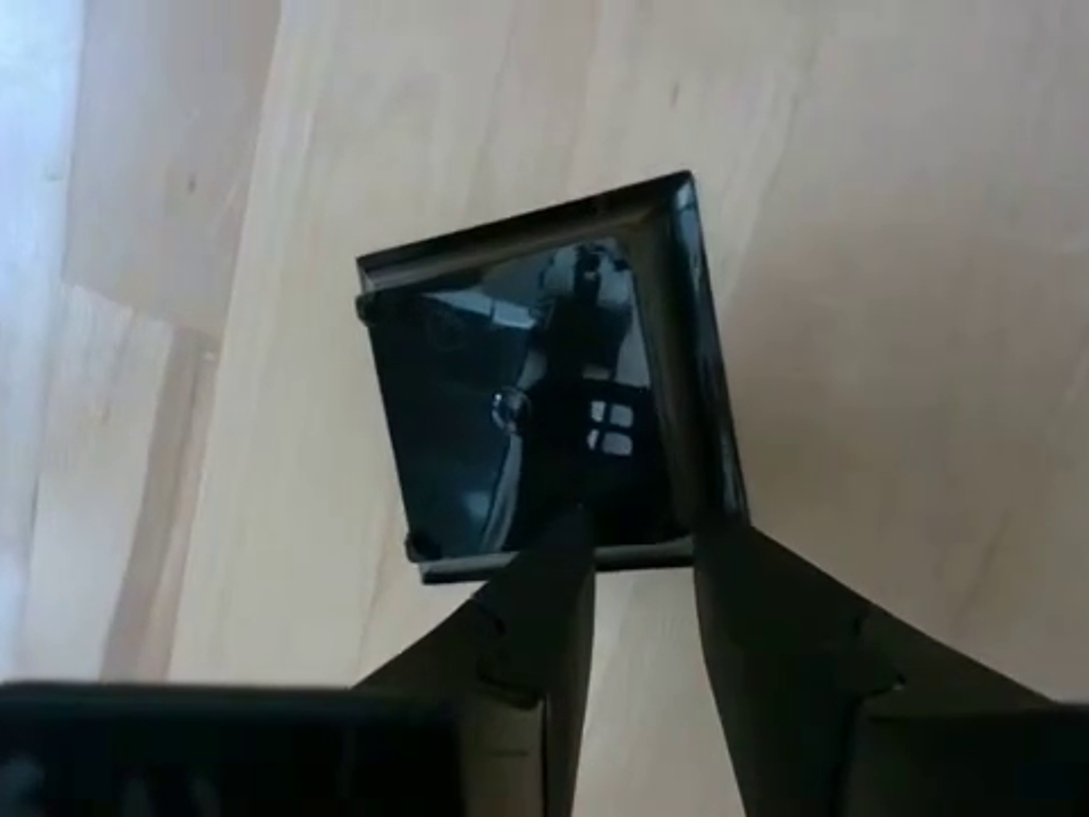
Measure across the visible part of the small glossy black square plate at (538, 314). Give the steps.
True size ≈ 6.0 cm
Edge pixels: (389, 430), (720, 360)
Size in pixels = √((720 - 389)² + (430 - 360)²) = 338 px
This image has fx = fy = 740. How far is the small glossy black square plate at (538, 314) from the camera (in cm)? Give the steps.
Depth = focal length × true size / size in pixels = 740 × 6.0 / 338 = 13.1 cm
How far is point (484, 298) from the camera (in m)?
0.124
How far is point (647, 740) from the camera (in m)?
0.130
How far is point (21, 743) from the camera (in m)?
0.034
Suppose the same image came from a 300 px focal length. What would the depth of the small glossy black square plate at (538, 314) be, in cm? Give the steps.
Depth = focal length × true size / size in pixels = 300 × 6.0 / 338 = 5.3 cm
